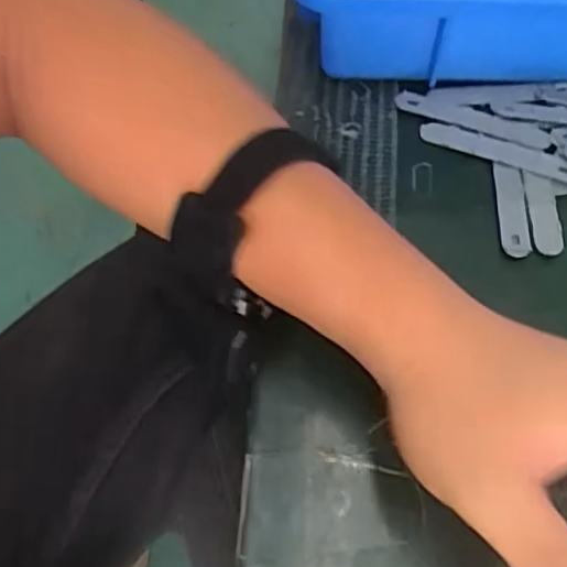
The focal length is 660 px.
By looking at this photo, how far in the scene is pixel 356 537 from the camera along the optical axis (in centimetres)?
29.0

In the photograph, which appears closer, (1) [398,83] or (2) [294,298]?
(2) [294,298]

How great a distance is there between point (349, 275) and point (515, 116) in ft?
0.67

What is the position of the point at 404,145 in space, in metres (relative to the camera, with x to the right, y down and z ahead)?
(0.073, -0.083, 0.395)

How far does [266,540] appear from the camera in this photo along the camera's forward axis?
0.956 ft

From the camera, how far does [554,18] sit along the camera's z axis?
34.5 cm

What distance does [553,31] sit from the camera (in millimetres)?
357

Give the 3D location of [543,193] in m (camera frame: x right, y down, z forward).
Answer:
(0.147, -0.051, 0.368)

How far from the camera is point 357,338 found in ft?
0.87

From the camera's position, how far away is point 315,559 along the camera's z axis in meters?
0.29

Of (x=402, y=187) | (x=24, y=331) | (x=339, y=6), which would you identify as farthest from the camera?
(x=24, y=331)

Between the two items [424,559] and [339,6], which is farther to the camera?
[339,6]

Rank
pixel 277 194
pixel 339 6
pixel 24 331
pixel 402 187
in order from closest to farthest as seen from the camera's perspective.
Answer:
pixel 277 194, pixel 339 6, pixel 402 187, pixel 24 331

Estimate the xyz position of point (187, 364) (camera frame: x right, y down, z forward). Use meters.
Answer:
(-0.059, 0.050, 0.419)

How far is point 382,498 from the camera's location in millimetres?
298

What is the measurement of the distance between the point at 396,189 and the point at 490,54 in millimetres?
97

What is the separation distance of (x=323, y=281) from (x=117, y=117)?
0.11m

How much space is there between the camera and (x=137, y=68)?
0.919 feet

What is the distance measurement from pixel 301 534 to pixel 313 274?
115 millimetres

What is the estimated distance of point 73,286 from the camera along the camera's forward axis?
0.46 metres

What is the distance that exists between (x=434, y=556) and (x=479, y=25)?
26.9 cm

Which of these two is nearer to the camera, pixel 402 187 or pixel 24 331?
pixel 402 187

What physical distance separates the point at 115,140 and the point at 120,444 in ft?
0.71
